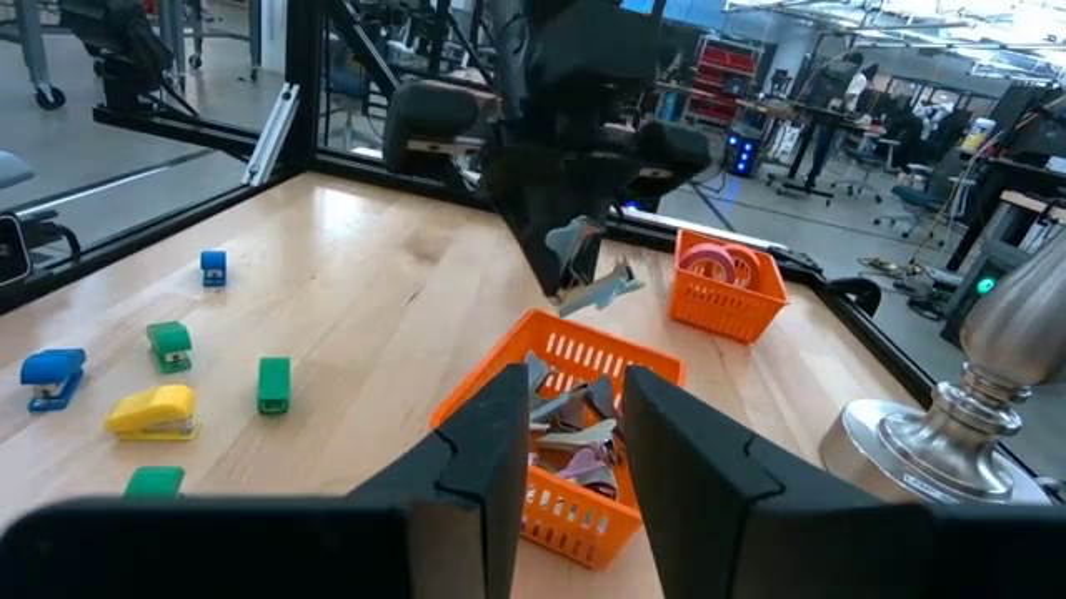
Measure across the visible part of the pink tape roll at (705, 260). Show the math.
True span ≈ 5.8 cm
Edges: (685, 252), (735, 269)
Apparent span = √((735 - 685)² + (269 - 252)²) = 53 px
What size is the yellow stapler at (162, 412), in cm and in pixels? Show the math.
True span ≈ 3.9 cm
Edges: (110, 412), (192, 412)
Apparent span = 192 - 110 = 82 px
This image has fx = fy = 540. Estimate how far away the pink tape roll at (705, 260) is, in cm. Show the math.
Depth = focal length × true span / apparent span = 540 × 5.8 / 53 = 59.1 cm
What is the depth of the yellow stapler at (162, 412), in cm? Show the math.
Depth = focal length × true span / apparent span = 540 × 3.9 / 82 = 25.7 cm
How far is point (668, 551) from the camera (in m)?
0.08
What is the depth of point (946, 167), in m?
3.64
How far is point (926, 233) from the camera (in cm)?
378.6
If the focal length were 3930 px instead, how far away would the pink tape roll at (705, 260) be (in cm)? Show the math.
Depth = focal length × true span / apparent span = 3930 × 5.8 / 53 = 430.1 cm
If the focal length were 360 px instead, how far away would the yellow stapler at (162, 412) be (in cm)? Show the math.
Depth = focal length × true span / apparent span = 360 × 3.9 / 82 = 17.1 cm
